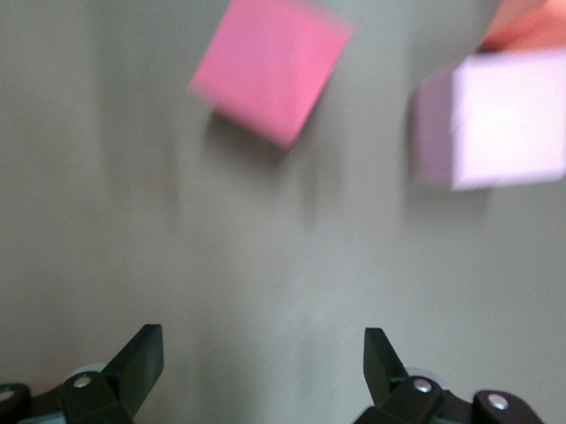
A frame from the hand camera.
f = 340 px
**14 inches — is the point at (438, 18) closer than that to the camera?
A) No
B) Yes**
B) Yes

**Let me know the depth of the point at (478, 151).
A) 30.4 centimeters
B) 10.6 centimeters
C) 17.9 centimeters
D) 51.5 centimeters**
C) 17.9 centimeters

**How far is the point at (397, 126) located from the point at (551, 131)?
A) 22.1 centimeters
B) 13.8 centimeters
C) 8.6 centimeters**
C) 8.6 centimeters

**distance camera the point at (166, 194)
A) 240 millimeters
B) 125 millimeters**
A) 240 millimeters

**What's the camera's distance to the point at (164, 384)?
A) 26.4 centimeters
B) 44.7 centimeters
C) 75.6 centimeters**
A) 26.4 centimeters

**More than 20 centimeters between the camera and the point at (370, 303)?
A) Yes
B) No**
A) Yes

